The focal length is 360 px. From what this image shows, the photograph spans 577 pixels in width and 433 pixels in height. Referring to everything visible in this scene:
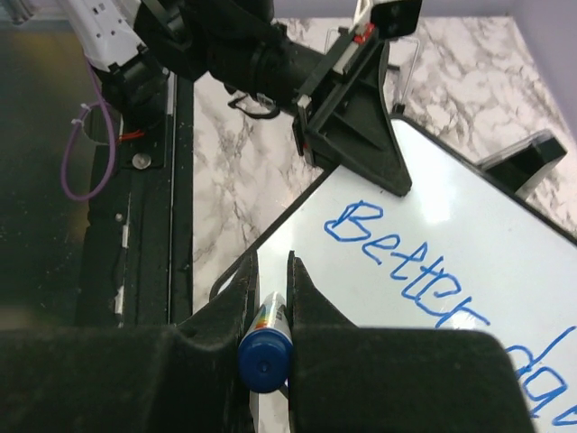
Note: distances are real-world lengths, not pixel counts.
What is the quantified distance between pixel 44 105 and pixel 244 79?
1.680ft

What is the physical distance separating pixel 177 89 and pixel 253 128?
0.166 metres

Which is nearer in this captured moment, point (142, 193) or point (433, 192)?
point (433, 192)

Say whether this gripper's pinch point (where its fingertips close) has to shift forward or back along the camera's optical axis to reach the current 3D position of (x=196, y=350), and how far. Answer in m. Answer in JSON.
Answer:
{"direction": "back", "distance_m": 0.107}

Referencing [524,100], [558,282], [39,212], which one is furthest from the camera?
[524,100]

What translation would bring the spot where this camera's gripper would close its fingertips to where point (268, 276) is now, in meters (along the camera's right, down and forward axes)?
(-0.001, -0.001, -0.035)

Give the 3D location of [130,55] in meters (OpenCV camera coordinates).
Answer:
(-0.217, -0.220, 0.472)

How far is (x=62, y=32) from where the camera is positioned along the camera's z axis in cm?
68.1

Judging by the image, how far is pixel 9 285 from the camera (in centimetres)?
49.3

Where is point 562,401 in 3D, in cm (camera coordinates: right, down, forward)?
(15.9, 10.8, 20.6)

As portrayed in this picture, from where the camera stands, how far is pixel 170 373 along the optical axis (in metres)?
0.036

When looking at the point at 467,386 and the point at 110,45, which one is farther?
the point at 110,45

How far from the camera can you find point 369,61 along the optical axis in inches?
10.50

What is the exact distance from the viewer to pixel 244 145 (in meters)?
0.612

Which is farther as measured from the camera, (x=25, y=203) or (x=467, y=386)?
(x=25, y=203)

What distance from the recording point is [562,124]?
68.1cm

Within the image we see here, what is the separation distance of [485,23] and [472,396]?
0.970m

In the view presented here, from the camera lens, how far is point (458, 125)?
660 mm

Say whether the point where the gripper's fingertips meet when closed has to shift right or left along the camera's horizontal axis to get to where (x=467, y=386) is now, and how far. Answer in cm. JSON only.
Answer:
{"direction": "right", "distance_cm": 2.1}

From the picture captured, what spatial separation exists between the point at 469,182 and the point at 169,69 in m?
0.284

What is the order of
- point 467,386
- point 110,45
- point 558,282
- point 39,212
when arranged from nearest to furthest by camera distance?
1. point 467,386
2. point 558,282
3. point 110,45
4. point 39,212

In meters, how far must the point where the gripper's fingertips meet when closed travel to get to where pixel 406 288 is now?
0.125

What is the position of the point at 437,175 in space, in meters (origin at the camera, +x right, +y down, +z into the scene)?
(0.108, -0.032, 0.259)

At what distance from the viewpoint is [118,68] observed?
47.3 centimetres

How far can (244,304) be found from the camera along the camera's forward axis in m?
0.092

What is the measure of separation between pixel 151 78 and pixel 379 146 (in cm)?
39.6

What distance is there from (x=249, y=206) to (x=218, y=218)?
0.052 metres
